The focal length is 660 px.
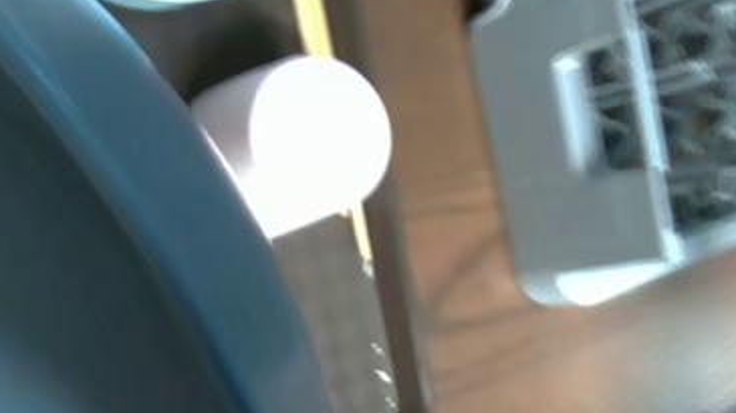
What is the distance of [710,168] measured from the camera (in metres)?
0.474

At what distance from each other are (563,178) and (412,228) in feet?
0.275

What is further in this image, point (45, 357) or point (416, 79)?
point (416, 79)

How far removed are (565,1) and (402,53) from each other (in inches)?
3.41

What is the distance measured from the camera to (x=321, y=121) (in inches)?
9.53

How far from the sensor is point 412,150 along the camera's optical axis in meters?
0.365

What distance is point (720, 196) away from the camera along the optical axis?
0.475 meters

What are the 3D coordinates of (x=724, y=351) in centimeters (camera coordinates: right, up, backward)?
(26.3, -10.8, -49.3)

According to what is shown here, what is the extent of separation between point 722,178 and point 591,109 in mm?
195

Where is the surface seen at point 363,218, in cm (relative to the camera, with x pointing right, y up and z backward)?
(-0.3, -0.7, -34.2)

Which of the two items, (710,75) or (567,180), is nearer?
(567,180)

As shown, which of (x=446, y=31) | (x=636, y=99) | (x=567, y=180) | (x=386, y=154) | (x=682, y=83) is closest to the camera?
(x=386, y=154)

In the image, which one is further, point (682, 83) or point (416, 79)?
point (682, 83)

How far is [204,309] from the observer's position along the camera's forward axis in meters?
0.058

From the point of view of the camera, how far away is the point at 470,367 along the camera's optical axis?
375 millimetres

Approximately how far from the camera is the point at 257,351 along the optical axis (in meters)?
0.064

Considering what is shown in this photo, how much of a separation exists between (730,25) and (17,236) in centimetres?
52.6

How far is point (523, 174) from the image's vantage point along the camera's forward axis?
14.83 inches

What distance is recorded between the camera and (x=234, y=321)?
6.2 cm

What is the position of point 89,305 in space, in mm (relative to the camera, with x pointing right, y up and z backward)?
(-47, -17, -107)

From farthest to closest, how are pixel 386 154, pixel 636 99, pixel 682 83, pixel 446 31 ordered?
pixel 682 83
pixel 446 31
pixel 636 99
pixel 386 154

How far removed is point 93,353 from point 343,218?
0.230 meters
